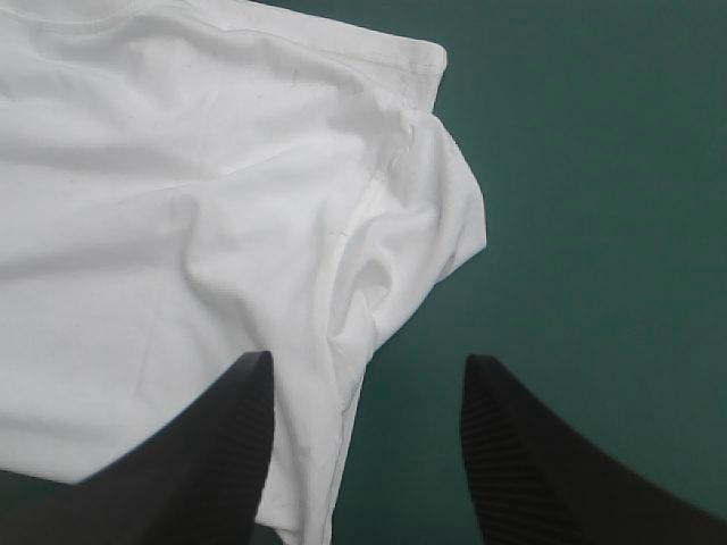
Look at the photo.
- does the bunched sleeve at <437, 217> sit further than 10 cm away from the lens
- Yes
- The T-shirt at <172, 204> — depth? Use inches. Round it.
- 14 in
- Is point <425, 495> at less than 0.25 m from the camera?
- No
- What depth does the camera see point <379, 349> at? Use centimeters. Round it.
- 35 cm
